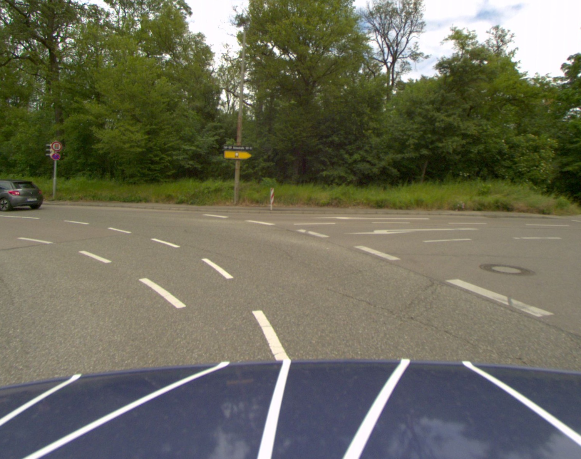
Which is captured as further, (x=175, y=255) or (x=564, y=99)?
(x=564, y=99)

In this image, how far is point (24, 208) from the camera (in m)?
16.7

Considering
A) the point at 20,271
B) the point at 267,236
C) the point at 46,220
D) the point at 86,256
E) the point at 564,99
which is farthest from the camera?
the point at 564,99

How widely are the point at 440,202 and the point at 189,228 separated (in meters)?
12.7

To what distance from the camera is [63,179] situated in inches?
1043

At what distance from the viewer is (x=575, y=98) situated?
23230mm

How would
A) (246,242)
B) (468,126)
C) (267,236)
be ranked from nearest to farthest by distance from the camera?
(246,242) < (267,236) < (468,126)

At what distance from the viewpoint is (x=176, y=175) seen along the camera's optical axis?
81.8 ft

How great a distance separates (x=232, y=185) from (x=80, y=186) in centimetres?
955

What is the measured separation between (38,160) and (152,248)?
2587 centimetres

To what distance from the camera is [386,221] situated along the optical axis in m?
14.7

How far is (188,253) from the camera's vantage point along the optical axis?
8173 millimetres

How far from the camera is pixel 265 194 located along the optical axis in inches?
737

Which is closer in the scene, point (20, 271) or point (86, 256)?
point (20, 271)

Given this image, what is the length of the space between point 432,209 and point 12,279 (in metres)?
17.0

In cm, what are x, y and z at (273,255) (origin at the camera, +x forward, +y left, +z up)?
(807, 37, -55)

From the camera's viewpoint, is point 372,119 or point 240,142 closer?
point 372,119

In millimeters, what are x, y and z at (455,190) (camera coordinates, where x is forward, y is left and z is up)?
(18770, -8838, 2134)

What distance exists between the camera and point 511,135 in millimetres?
20100

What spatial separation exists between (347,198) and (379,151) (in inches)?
210

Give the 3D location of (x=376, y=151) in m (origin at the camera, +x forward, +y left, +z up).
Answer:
(20.48, -5.13, 4.66)

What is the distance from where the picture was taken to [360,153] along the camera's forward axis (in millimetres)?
21744

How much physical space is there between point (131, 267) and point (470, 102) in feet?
65.5
